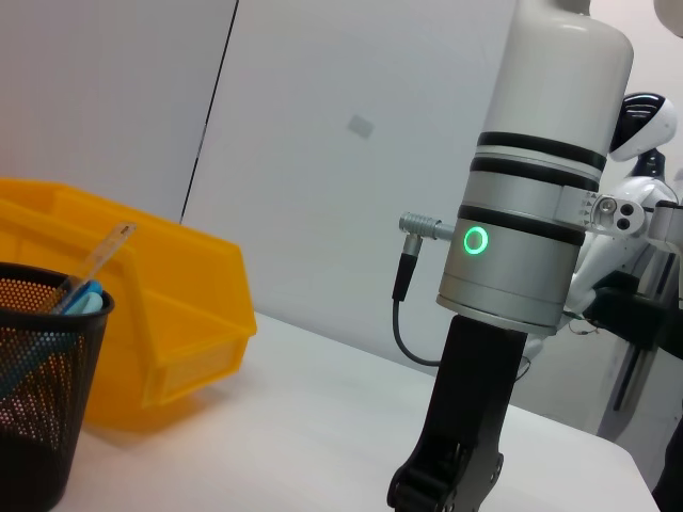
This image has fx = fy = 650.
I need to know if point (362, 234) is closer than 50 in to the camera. Yes.
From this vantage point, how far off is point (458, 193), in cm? 78.3
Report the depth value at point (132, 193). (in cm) 73.8
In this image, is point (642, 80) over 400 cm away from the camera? No.
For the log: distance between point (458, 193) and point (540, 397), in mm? 1790
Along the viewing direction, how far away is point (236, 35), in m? 0.822
